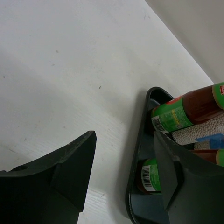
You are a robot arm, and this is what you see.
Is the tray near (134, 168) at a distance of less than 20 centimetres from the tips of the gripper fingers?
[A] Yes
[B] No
[A] Yes
